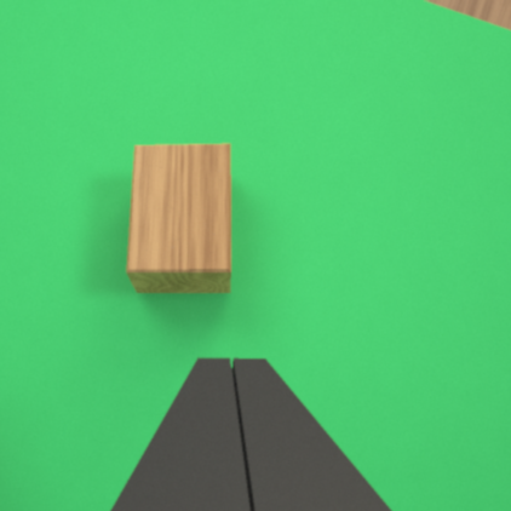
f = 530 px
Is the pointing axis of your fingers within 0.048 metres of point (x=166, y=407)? no
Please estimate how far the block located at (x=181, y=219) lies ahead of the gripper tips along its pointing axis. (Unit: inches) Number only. 4.2
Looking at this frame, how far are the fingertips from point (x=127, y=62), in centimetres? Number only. 21.7
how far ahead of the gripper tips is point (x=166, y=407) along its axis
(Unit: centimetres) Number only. 6.1
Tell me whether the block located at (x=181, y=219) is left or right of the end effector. left
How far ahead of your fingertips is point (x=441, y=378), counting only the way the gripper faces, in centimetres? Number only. 6.7
